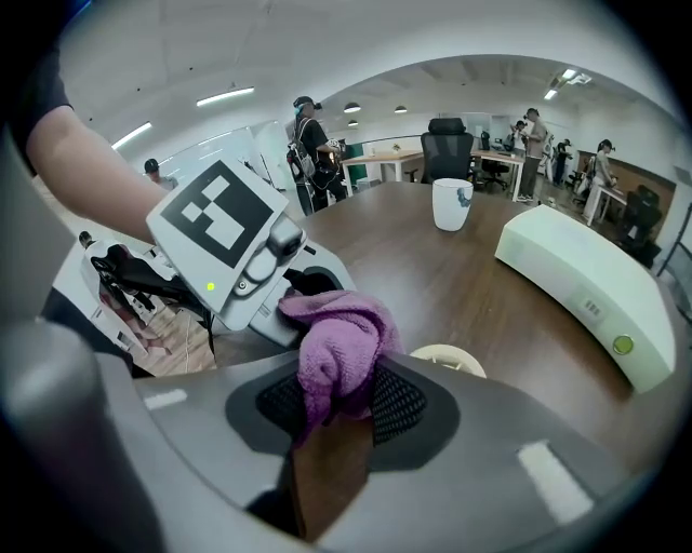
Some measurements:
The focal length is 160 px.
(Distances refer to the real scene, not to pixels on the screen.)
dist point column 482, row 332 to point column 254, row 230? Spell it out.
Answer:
nine inches
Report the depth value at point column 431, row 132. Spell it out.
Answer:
forty-eight inches
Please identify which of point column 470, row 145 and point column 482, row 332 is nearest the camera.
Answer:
point column 482, row 332
